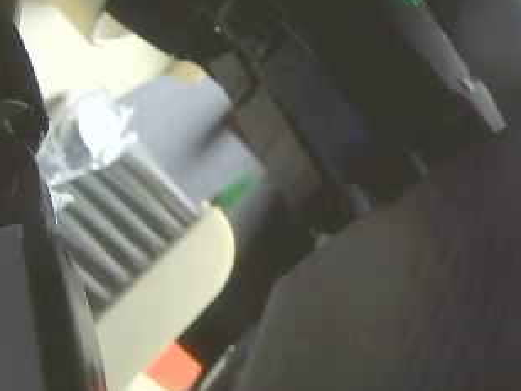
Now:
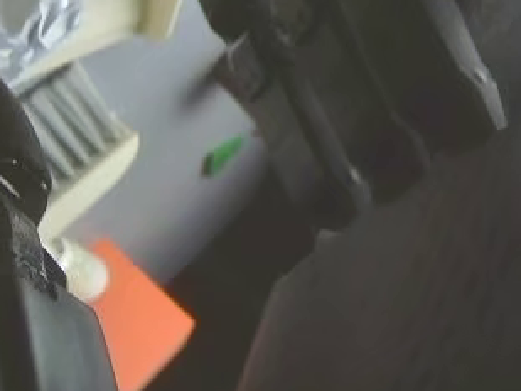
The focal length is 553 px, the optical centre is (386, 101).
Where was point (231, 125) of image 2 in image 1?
[238, 165]
